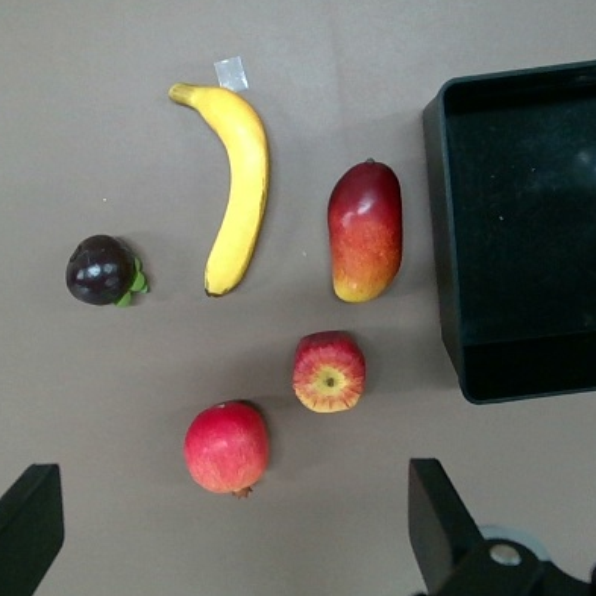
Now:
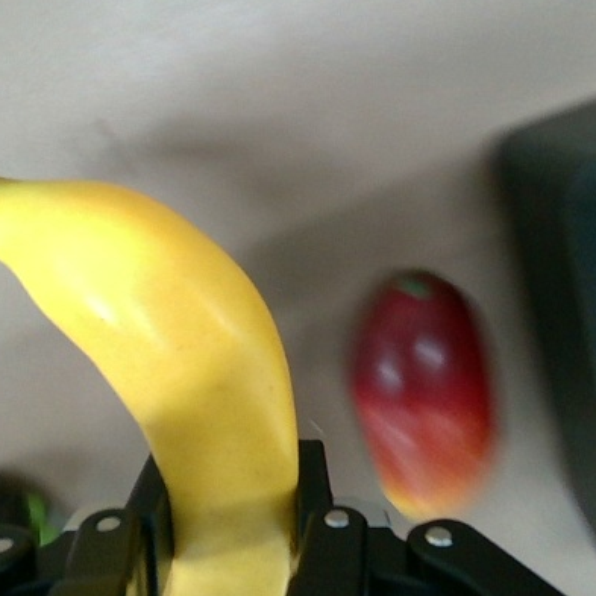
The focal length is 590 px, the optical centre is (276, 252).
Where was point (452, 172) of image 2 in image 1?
[403, 126]
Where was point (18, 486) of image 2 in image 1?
[131, 254]
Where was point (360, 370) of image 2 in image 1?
[335, 202]
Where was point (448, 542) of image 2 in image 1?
on the gripper
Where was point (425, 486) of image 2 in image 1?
[354, 269]
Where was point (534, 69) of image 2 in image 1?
[451, 83]
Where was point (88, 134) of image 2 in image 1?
[232, 67]
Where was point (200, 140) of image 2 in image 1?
[284, 82]
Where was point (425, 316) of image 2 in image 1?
[372, 178]
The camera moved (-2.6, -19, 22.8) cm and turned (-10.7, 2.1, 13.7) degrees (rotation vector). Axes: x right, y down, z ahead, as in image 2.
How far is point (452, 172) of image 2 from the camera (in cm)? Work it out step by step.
Match in image 1: (403, 126)
Lens distortion: small
Without the rotation = (403, 126) rotated by (10.7, -2.1, -13.7) degrees = (339, -19)
Shift in y = -19 − 172 = -191 px
Pixels from centre = -19 − 252 = -271 px
Depth = (focal length × move down − pixels from centre × move ahead) / shift = (590 × (-19) − (-271) × 22.8) / (-191) = (-11210 − (-6178.8)) / (-191) = -5031.2 / (-191) = 26.3 cm
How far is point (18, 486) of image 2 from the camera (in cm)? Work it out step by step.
Match in image 1: (131, 254)
Lens distortion: small
Without the rotation = (131, 254) rotated by (10.7, -2.1, -13.7) degrees = (98, 181)
Shift in y = 181 − 486 = -305 px
Pixels from centre = 181 − 252 = -71 px
Depth = (focal length × move down − pixels from centre × move ahead) / shift = (590 × (-19) − (-71) × 22.8) / (-305) = (-11210 − (-1618.8)) / (-305) = -9591.2 / (-305) = 31.4 cm
